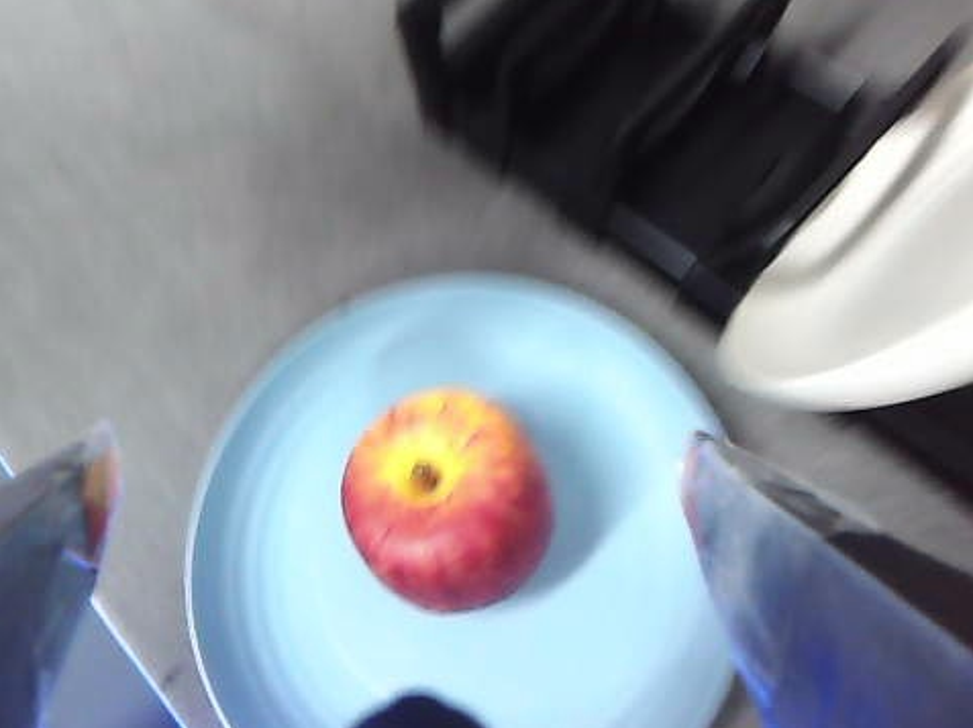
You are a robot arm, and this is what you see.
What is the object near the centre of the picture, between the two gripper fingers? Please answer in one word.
Apple
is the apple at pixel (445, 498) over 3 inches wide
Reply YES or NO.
NO
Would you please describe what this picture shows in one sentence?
A red and yellow apple sits on a light blue plate on a grey surface between two gripper fingers, with a black object and a smooth cream-white object at the upper right.
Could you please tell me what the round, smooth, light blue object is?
It is a light blue plate.
